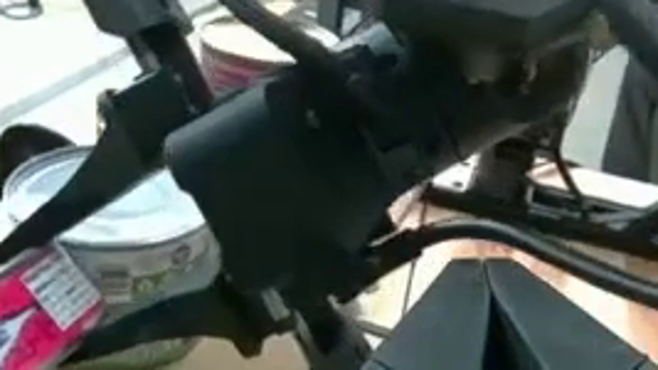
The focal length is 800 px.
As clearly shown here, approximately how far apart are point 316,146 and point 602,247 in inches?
24.28

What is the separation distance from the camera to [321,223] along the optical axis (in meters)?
0.219

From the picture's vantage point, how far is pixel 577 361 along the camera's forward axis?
73 millimetres

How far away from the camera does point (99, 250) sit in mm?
303

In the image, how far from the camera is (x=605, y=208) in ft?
2.613

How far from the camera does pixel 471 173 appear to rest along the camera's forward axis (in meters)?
0.820

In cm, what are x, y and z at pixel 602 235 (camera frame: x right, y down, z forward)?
(27.1, 5.0, 76.5)

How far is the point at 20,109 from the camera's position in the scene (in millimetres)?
2805

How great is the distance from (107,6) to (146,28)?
1.3cm

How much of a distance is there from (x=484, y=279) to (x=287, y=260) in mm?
125

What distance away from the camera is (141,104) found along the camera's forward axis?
0.259m

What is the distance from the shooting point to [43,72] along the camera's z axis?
3.108 metres

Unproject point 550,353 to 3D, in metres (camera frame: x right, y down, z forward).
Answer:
(0.021, 0.016, 0.075)

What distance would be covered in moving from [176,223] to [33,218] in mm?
57

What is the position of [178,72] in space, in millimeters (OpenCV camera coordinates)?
(-49, -37, 270)

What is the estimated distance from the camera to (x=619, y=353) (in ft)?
0.242
